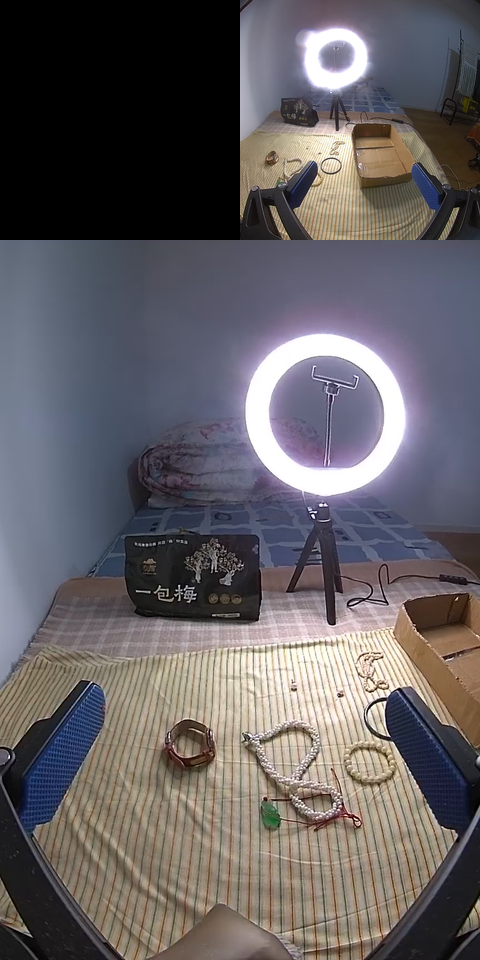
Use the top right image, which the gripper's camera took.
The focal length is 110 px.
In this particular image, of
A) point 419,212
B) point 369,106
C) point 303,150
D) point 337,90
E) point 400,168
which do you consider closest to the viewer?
point 419,212

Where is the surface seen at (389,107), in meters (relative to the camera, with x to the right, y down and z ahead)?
(0.242, -0.109, 0.927)

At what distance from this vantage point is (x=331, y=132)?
52.7cm

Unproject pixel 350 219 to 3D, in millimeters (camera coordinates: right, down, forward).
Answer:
(-24, 236, 194)

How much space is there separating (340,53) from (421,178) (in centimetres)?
51.5

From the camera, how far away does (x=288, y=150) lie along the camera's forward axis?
387 mm

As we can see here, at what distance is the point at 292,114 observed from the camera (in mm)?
552

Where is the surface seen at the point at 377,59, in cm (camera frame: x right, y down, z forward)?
(26.3, -94.5, 157.0)

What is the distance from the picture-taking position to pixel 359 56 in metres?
0.442

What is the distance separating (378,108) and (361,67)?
0.448 metres

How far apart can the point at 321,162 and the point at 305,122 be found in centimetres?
28.6

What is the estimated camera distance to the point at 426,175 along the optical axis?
0.073 meters

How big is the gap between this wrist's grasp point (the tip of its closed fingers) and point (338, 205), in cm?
20.8

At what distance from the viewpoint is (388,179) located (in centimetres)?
25.4

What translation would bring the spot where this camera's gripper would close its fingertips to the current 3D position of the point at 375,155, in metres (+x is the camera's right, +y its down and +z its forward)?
(0.049, 0.083, 0.269)

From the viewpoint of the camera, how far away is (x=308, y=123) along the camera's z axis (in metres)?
0.555

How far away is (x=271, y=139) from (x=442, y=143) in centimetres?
151.0

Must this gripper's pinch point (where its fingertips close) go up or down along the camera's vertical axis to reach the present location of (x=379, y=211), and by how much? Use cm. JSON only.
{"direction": "down", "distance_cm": 18.3}

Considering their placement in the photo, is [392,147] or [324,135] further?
[324,135]

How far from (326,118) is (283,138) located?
0.902 ft

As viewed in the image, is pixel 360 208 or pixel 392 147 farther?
pixel 392 147

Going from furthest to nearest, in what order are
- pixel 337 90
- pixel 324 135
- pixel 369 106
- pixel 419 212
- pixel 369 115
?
pixel 369 106
pixel 369 115
pixel 337 90
pixel 324 135
pixel 419 212

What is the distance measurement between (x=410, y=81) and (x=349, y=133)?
5.383 feet

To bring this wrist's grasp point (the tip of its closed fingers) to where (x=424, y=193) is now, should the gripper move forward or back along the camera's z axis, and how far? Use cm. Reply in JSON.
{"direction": "back", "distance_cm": 6.0}

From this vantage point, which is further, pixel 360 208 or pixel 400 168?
pixel 400 168

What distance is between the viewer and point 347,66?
0.465m

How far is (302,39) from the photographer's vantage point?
2.880 feet
